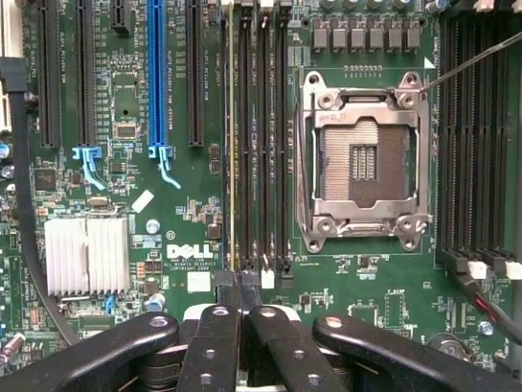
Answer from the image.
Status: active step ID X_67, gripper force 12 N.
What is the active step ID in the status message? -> The active step ID is X_67.
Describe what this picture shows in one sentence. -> A black gripper reaches over a green Dell computer motherboard with memory slots, a metal-framed CPU socket and a silvery-white heatsink.
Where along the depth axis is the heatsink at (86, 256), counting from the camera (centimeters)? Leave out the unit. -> 21.2
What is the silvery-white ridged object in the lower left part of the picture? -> A finned heatsink
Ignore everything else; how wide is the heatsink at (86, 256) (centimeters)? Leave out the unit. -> 4.5
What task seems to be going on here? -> Installing or removing a memory module
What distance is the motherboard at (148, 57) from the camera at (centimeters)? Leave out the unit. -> 20.8
